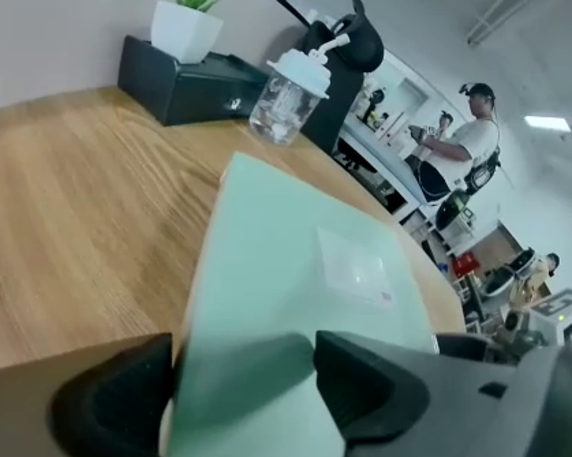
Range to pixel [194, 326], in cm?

7.5 cm

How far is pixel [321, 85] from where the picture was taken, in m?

0.293 m

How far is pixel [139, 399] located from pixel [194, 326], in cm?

3.6 cm

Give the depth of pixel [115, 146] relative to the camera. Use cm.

15.2 cm

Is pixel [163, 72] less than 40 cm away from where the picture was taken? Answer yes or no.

Yes

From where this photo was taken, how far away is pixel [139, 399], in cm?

4.2 cm

